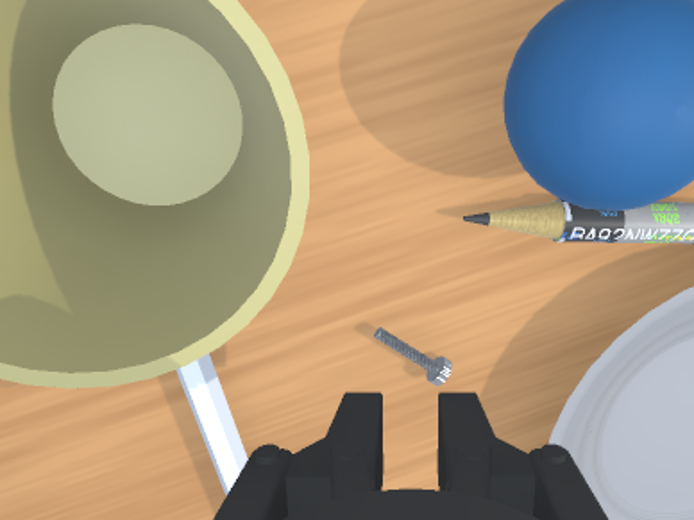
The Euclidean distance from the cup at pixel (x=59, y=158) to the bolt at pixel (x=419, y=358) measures 4.6 inches.
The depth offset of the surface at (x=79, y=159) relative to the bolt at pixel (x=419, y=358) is -1.1 inches.
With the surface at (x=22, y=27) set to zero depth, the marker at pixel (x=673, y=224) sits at 2.0 inches.
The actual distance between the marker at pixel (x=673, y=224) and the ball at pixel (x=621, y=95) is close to 3.0 inches.
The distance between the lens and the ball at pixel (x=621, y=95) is 4.9 inches.
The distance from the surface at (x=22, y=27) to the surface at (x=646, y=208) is 6.7 inches.
